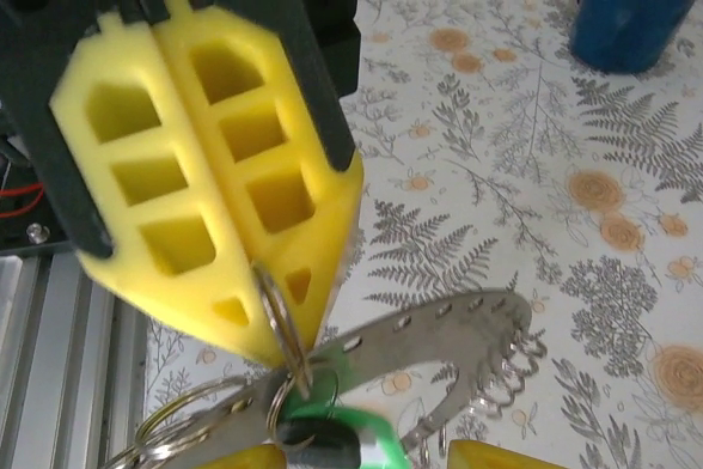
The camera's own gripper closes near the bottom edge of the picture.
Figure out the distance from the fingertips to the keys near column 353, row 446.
1 centimetre away.
